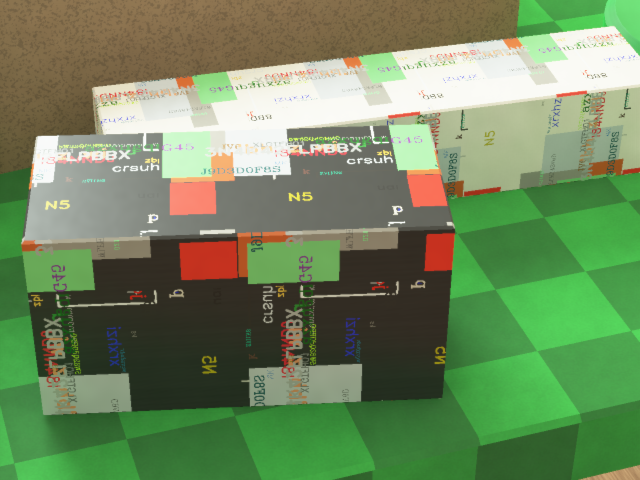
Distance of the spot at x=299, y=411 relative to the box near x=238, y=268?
5.9 cm
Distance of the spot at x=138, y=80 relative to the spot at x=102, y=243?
16.4 cm
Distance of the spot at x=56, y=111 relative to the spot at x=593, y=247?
20.9 cm
